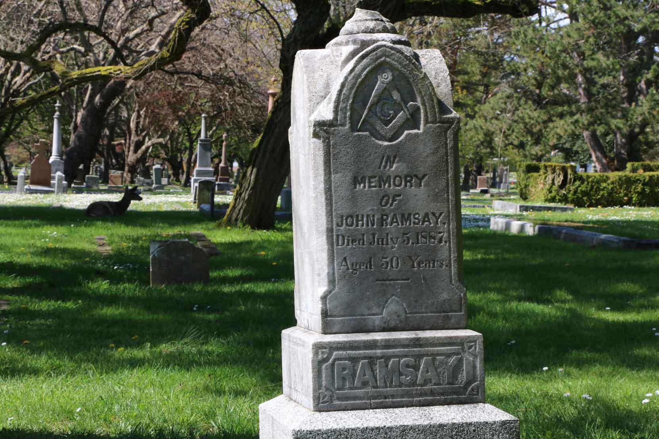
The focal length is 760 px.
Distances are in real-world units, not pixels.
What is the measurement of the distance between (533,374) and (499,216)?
1638 centimetres

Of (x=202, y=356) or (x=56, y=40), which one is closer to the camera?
(x=202, y=356)

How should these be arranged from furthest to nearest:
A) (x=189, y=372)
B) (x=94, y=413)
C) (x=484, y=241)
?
(x=484, y=241) > (x=189, y=372) > (x=94, y=413)

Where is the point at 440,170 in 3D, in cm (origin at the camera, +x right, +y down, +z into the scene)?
(56, -25, 388)

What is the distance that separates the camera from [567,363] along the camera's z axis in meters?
6.00

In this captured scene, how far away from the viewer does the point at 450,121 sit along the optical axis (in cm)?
391

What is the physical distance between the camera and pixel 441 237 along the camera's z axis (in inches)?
153

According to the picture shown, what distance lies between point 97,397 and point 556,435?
286 centimetres

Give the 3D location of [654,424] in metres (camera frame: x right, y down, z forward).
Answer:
(1.90, 1.20, 4.46)

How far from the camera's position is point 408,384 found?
12.4 feet

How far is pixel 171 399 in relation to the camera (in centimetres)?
491

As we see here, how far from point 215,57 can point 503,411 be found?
26319 mm

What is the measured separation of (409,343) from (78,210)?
1842cm

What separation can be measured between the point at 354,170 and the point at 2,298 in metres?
6.03

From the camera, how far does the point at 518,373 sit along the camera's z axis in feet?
18.8

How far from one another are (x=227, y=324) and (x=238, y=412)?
263 cm

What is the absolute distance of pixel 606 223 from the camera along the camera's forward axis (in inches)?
704

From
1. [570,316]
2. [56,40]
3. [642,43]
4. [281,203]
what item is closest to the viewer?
[570,316]

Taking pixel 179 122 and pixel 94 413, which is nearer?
pixel 94 413

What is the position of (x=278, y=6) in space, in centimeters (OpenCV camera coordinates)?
(-150, -626, 2250)

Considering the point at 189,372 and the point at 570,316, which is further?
the point at 570,316

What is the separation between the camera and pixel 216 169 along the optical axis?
61.4 m

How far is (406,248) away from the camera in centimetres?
384
